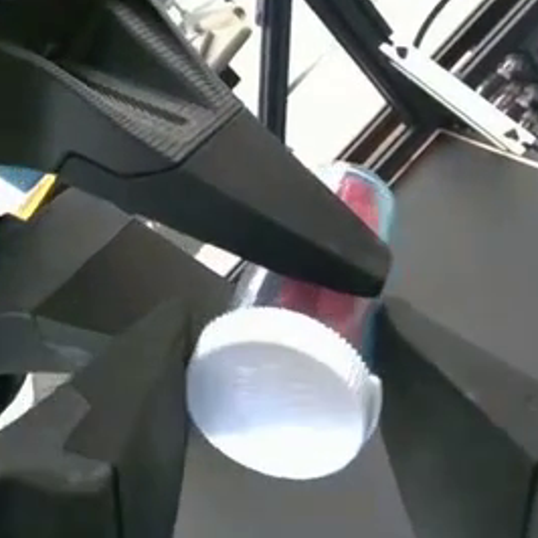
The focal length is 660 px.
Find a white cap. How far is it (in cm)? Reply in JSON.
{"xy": [286, 391], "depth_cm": 8.7}
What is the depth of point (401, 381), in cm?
8.9
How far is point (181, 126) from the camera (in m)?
0.099
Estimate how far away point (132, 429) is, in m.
0.065
